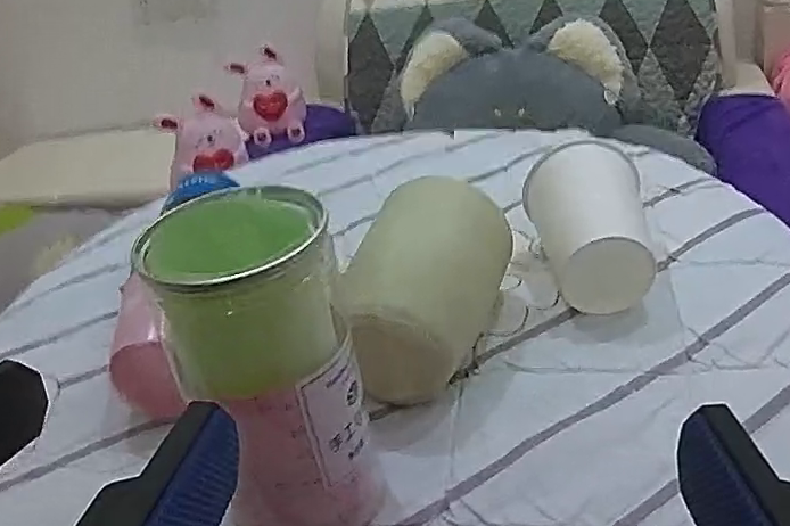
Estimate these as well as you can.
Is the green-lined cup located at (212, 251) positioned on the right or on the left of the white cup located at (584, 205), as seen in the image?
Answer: left
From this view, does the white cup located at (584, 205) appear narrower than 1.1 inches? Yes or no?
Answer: no
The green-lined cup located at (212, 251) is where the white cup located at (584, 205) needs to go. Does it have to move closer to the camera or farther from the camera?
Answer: closer
